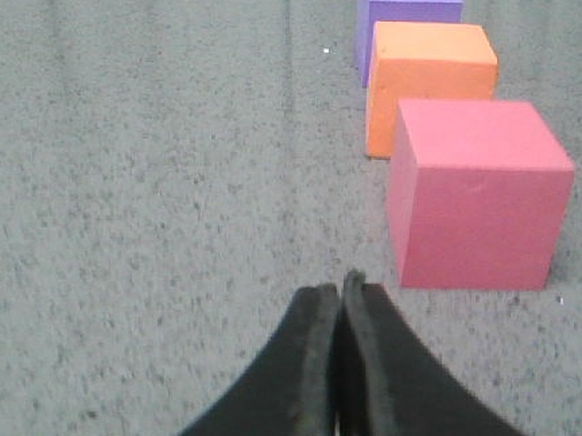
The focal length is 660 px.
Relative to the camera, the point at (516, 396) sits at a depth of 22.9cm.
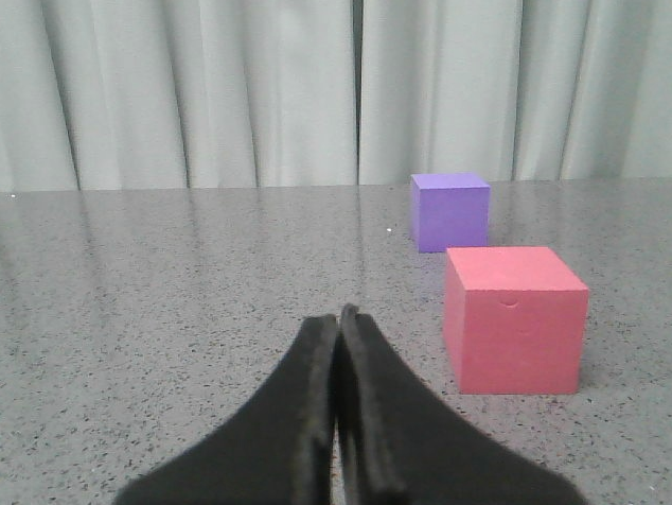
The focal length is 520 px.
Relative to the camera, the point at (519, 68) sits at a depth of 64.5cm.
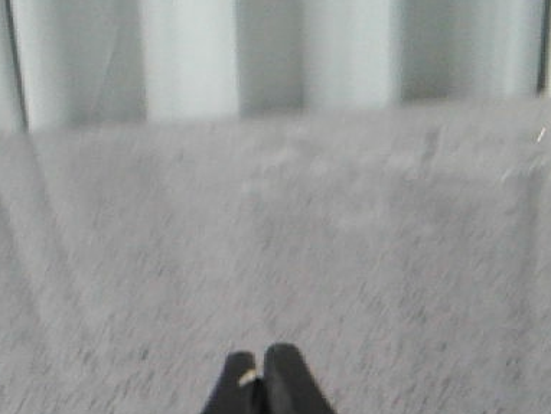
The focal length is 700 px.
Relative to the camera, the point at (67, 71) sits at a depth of 72.3cm.
